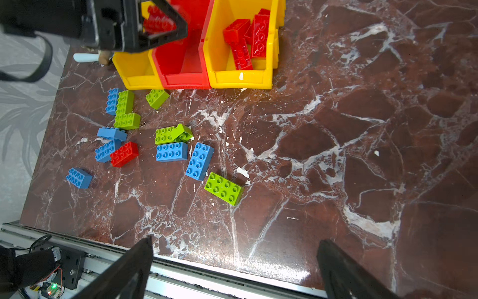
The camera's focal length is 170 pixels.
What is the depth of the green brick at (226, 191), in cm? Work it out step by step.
Actual size ≈ 6.6 cm
Edge pixels: (207, 181), (240, 198)
Size in pixels = sqrt((240 - 207)^2 + (198 - 181)^2) = 37 px
Depth = focal length * actual size / size in pixels = 170 * 6.6 / 37 = 30.3 cm
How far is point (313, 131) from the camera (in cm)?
27.8
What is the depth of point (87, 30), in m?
0.144
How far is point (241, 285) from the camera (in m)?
0.273
